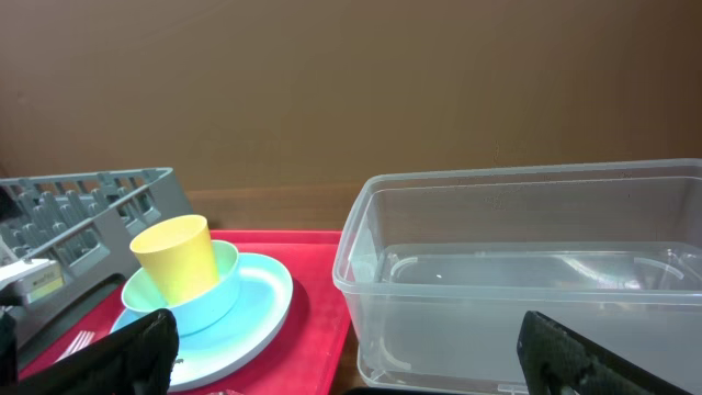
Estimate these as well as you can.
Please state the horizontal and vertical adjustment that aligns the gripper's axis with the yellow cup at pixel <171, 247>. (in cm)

left: 16.6 cm; down: 11.0 cm

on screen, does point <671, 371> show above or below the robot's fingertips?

below

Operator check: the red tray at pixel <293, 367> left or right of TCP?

left

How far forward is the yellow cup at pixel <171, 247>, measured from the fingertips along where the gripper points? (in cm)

20.9 cm

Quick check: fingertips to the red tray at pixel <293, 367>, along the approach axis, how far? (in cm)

14.2 cm

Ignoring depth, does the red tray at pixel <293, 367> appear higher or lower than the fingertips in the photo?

lower

